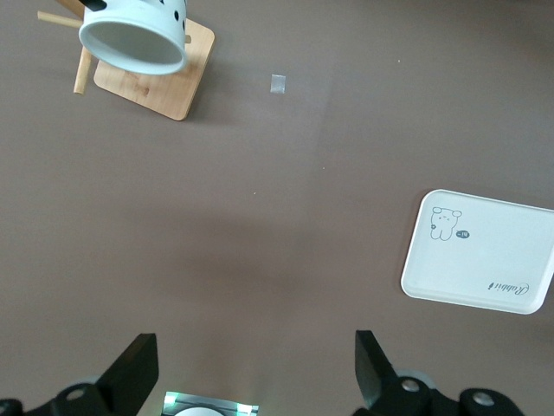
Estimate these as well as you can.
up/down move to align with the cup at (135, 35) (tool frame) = up 21.6 centimeters
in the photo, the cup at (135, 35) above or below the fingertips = above
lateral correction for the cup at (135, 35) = left
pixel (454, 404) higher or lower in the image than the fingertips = lower
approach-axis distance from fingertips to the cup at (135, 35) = 17.2 centimeters
